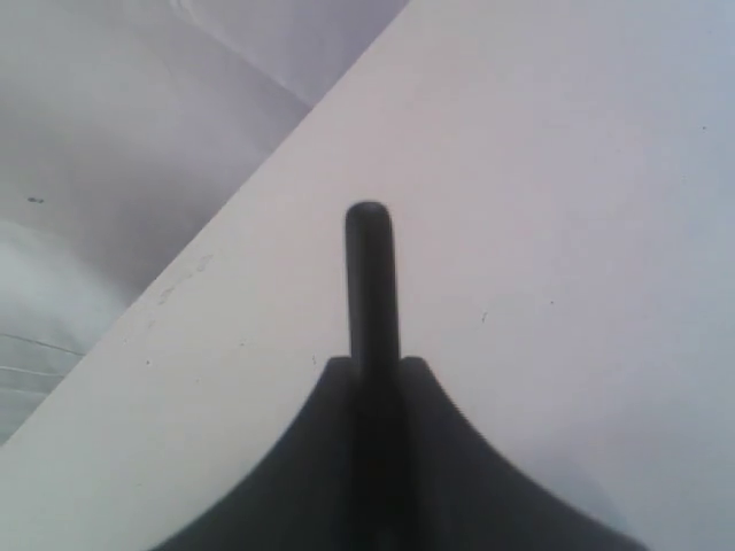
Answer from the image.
[request] What's the depth to pixel (97, 74)?
1: 345 cm
2: 46 cm
3: 90 cm
4: 177 cm
[reply] 2
[request] What's the depth to pixel (306, 265)?
1: 21 cm
2: 41 cm
3: 82 cm
4: 162 cm
[reply] 2
[request] What's the depth to pixel (26, 408)?
1: 485 cm
2: 69 cm
3: 133 cm
4: 253 cm
[reply] 2
[request] What's the depth to pixel (480, 251)?
1: 12 cm
2: 33 cm
3: 20 cm
[reply] 2
[request] What's the depth to pixel (383, 106)?
1: 42 cm
2: 20 cm
[reply] 1
[request] What's the depth to pixel (160, 111)?
1: 51 cm
2: 35 cm
3: 75 cm
[reply] 1
[request] Tell me the distance between pixel (480, 251) and pixel (306, 265).
1: 7 cm
2: 14 cm
[reply] 2
[request] how far away is pixel (586, 106) from the camera in this shot
1: 16 cm
2: 32 cm
[reply] 2
